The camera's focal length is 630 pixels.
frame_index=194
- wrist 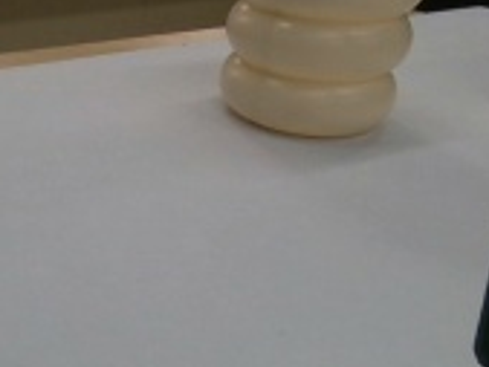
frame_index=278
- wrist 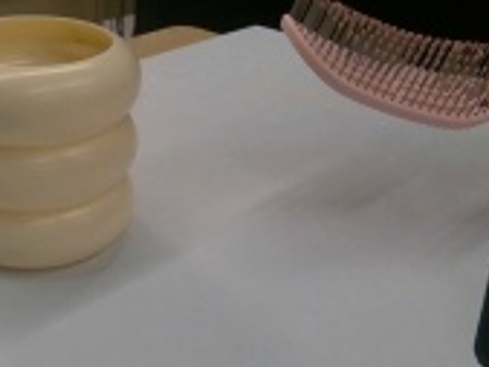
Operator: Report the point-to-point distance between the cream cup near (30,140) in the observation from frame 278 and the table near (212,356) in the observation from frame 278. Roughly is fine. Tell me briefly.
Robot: They're about 12 centimeters apart.
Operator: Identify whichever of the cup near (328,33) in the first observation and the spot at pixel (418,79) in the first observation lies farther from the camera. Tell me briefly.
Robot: The spot at pixel (418,79) in the first observation is further.
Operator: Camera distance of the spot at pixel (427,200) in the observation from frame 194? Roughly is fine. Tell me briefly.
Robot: I'd estimate 33 centimeters.
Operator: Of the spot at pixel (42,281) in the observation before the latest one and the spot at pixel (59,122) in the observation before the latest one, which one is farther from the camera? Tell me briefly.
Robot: Looks like the spot at pixel (59,122) in the observation before the latest one.
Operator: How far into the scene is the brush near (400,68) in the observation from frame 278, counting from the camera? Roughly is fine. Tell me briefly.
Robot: Close to 35 centimeters.
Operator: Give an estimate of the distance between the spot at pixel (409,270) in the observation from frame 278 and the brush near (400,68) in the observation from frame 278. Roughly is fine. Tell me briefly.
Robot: Roughly 10 centimeters in a straight line.
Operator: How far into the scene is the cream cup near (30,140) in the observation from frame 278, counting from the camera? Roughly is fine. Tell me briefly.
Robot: It's roughly 25 centimeters from the lens.
